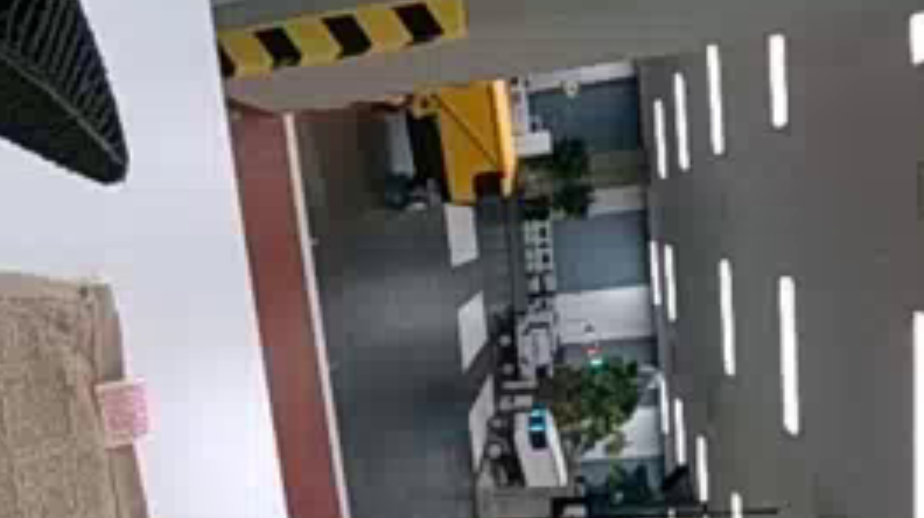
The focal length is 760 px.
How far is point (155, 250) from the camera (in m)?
0.39
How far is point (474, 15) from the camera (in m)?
1.89
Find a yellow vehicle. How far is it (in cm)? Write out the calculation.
Position in the image: (467, 110)
Opposite edges: (414, 151), (511, 138)
Size in pixels = √((511 − 414)² + (151 − 138)²) = 98 px
Real size ≈ 59.2 cm
Distance from the camera = focal length × real size ÷ size in pixels = 760 × 59.2 ÷ 98 = 459.1 cm
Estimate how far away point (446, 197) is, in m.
4.69
